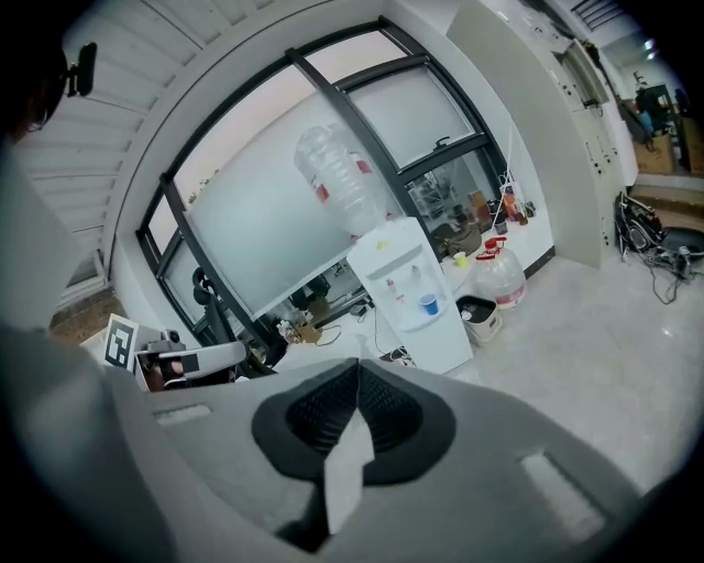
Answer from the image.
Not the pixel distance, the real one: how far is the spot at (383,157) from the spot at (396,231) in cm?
76.7
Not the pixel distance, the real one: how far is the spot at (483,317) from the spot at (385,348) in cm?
65.4
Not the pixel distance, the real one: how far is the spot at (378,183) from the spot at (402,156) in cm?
67.8
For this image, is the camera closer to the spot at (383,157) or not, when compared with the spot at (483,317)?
no
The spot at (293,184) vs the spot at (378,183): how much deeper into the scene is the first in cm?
47.4
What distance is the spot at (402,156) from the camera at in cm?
103.5
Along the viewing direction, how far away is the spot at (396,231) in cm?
58.4
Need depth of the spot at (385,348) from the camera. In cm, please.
109.3
